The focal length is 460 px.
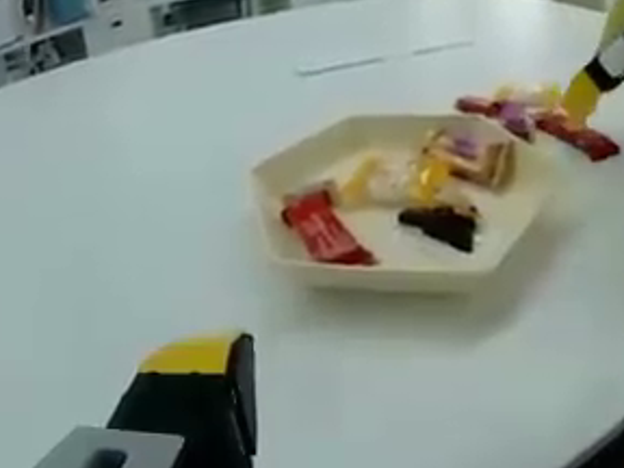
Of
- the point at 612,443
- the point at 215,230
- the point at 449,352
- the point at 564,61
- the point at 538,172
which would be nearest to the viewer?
the point at 612,443

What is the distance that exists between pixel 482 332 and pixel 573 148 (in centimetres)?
22.6

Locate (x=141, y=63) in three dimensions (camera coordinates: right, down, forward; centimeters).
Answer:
(-36.5, -31.0, 84.0)

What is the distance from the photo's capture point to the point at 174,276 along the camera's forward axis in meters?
0.300

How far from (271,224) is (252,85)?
1.215 ft

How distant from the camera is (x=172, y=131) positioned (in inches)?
20.13

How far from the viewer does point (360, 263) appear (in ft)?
0.856

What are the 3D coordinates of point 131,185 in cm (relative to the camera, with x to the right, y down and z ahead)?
(-17.6, -3.7, 41.4)

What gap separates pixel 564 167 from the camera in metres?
0.324

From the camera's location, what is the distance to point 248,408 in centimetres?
10.9

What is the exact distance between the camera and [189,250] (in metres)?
0.320

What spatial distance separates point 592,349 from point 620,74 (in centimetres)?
21.3

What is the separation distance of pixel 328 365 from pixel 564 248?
6.32 inches

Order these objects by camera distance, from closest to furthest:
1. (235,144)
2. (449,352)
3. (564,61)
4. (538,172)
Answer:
(449,352) < (538,172) < (235,144) < (564,61)

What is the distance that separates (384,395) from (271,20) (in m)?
0.996

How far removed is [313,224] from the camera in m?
0.291

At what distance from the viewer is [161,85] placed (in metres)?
0.680

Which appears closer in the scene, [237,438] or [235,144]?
[237,438]

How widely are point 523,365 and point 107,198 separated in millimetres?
366

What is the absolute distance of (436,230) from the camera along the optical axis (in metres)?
0.271

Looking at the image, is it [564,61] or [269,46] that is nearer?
[564,61]

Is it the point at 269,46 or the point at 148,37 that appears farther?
the point at 148,37

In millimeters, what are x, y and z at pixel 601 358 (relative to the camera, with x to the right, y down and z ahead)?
(133, 68, 185)
